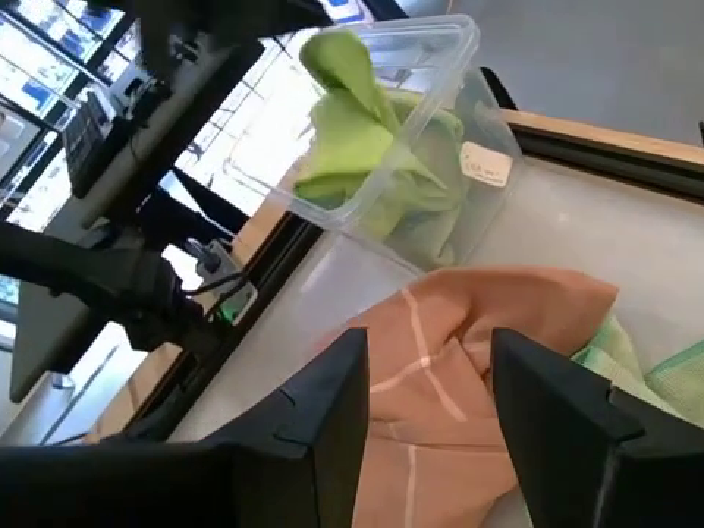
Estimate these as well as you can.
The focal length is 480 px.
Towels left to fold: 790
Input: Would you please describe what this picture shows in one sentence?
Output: A black two-fingered gripper is held over a pale tabletop with an orange-pink cloth that has light stripes, near green cloths and a clear plastic bin.
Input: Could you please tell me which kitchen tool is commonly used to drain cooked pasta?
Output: A colander
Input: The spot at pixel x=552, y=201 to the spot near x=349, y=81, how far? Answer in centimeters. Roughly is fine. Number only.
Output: 20
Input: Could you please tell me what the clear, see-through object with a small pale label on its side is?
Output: A plastic bin
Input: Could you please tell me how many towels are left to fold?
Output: 790 towels
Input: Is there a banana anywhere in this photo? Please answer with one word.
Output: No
